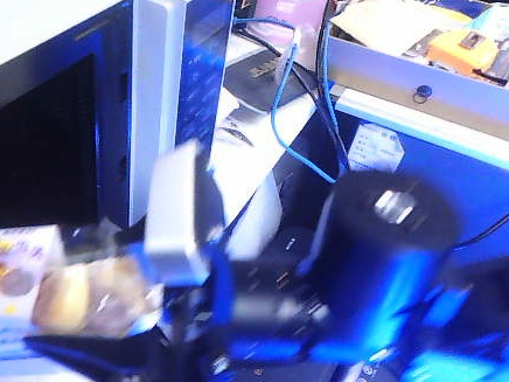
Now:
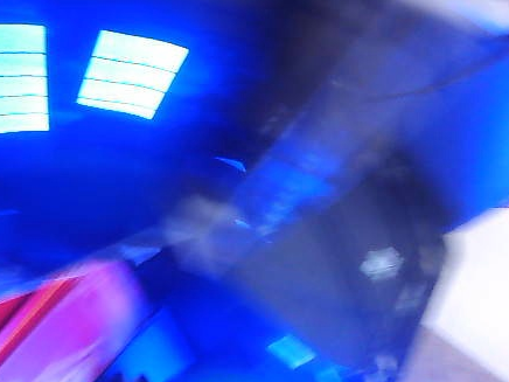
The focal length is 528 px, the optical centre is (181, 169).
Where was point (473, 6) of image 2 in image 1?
[499, 155]
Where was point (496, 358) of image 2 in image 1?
out of view
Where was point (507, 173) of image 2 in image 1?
out of view
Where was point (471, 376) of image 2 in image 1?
out of view
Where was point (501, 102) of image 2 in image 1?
out of view
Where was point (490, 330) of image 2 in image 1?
out of view
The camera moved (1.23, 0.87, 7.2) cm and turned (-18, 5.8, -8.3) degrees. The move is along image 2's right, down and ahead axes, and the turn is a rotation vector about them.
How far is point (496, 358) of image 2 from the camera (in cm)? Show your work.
Same point in image 1: out of view, so can't triangulate
Depth by eye ≈ 110.9 cm
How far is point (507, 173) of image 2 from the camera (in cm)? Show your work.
Same point in image 1: out of view, so can't triangulate
Depth by eye ≈ 74.7 cm
